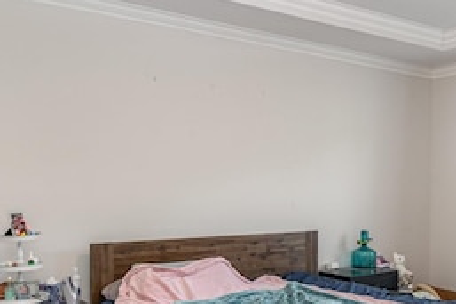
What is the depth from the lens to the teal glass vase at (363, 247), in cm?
494.5
